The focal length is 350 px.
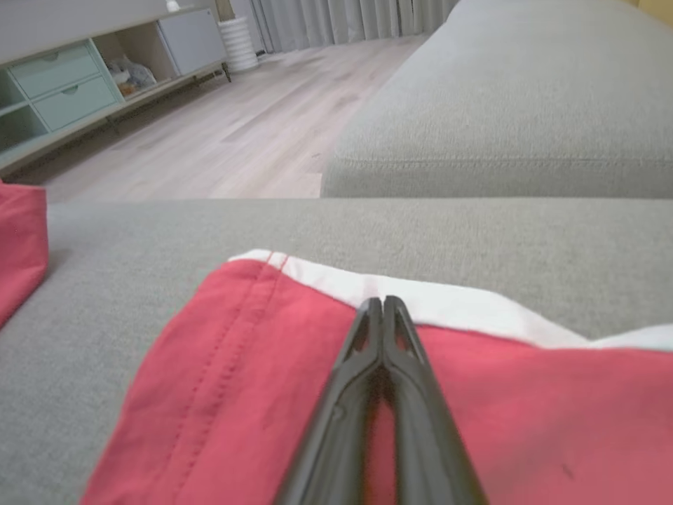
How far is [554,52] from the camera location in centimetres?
48.9

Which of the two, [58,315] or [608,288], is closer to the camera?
[608,288]

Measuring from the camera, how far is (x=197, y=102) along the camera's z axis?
2461 millimetres

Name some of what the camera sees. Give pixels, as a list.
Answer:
- folded garment (560, 421)

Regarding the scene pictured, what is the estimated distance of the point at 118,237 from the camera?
28.7 cm

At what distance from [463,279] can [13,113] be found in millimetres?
2275

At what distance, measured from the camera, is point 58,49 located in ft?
5.812

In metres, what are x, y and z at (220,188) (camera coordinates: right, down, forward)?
(-0.402, -0.222, 1.287)

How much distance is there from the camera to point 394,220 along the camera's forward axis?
8.85 inches

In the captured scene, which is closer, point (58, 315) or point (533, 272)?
point (533, 272)

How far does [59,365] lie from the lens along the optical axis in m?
0.175

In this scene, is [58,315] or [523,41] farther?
[523,41]

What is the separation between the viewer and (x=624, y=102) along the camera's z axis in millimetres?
335

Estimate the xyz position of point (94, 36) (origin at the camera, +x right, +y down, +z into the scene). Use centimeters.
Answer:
(-123.5, -110.6, 195.2)

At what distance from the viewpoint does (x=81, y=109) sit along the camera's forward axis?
1.878m

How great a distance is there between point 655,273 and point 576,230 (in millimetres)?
47

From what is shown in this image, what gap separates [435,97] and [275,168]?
0.949 m

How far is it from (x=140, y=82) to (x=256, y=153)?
137.0 cm
